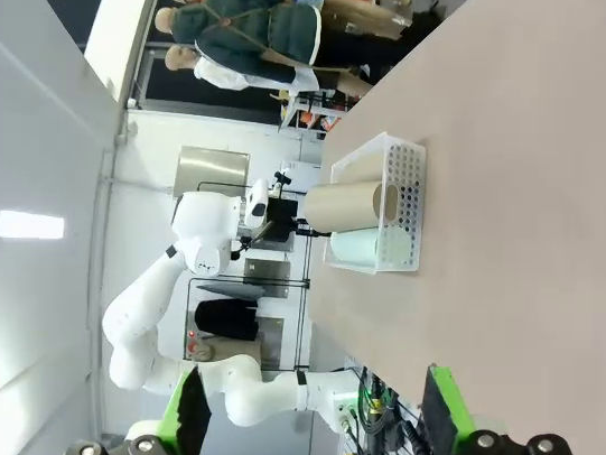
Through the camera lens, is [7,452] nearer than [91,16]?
Yes

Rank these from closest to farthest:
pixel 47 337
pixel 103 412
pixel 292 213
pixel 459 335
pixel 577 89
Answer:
pixel 577 89, pixel 459 335, pixel 292 213, pixel 47 337, pixel 103 412

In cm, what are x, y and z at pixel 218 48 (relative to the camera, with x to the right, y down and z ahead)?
(-43.4, -92.6, 193.8)

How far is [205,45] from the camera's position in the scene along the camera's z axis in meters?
1.921

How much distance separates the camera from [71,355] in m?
3.282

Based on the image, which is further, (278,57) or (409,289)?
(278,57)

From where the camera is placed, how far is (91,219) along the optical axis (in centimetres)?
370.1

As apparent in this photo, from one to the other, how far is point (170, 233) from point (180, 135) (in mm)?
1070

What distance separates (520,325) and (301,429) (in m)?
4.098

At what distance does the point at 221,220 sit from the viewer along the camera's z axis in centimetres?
75.3

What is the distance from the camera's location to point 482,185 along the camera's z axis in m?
0.456

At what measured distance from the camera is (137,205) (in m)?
4.075

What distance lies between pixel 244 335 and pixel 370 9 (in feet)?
10.493

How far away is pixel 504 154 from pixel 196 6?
194.4cm

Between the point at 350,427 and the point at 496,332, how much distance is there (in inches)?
30.09

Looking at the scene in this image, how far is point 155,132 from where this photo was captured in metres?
4.154

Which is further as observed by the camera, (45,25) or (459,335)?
(45,25)

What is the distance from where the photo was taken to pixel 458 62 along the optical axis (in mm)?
521

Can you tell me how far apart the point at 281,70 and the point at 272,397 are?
1.792 meters

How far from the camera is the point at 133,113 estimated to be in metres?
4.089

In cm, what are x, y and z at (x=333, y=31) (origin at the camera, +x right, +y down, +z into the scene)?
(16.2, -109.0, 208.6)

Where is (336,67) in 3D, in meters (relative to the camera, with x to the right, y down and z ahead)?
(0.183, -0.894, 2.154)

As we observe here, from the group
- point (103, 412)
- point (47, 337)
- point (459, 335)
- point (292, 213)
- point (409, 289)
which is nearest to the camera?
point (459, 335)
